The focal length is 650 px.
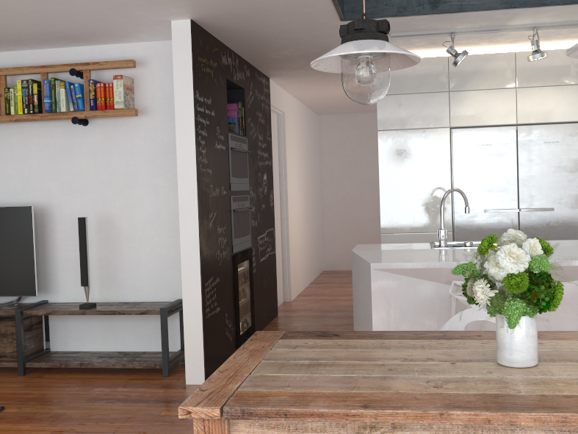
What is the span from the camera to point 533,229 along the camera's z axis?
5541mm

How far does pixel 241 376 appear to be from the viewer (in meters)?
2.11

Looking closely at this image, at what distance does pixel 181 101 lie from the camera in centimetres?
449

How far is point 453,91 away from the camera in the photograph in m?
5.62

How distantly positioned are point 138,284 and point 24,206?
41.6 inches

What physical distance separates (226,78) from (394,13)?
58.6 inches

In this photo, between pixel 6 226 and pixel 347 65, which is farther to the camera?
pixel 6 226

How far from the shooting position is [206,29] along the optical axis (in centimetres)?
472

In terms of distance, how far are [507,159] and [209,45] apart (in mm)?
2685

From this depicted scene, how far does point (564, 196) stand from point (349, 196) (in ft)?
16.8

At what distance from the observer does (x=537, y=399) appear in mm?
1754

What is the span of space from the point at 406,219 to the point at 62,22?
3.17 metres

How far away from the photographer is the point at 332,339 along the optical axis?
2.57 m

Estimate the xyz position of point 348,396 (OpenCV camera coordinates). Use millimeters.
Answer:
(170, 511, 1862)

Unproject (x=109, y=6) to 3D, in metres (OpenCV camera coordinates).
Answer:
(-1.12, -1.31, 4.10)

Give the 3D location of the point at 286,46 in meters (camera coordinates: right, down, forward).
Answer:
(-0.02, -1.40, 5.37)

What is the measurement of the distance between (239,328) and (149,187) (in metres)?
1.36

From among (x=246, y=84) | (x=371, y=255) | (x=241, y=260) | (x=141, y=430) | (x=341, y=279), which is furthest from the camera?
(x=341, y=279)

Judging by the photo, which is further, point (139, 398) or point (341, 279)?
point (341, 279)

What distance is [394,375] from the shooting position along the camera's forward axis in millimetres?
2045

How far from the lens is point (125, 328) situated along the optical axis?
5.23 meters

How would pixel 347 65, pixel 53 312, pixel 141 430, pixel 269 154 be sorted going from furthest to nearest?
pixel 269 154, pixel 53 312, pixel 141 430, pixel 347 65
